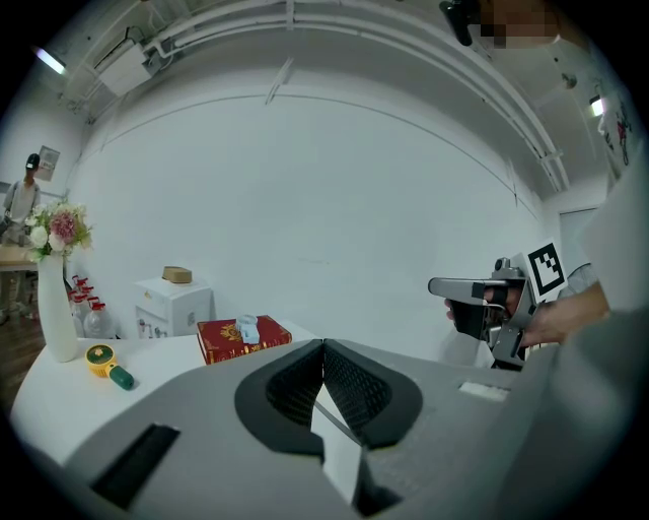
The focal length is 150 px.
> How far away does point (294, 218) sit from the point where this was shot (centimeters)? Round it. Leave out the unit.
76
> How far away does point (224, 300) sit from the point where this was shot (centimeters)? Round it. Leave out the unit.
73
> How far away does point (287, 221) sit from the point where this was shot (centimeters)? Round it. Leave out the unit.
76
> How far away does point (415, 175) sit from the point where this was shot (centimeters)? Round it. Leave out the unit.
81
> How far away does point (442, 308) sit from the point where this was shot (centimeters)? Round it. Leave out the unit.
82
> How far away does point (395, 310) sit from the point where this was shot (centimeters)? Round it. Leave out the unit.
80
